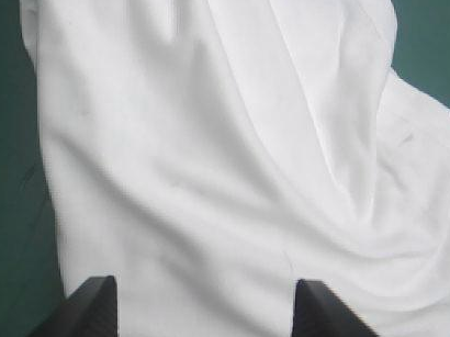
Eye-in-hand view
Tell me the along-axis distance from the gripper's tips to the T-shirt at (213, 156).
Approximately 151 mm.
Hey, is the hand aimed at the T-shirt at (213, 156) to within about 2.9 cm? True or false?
True.
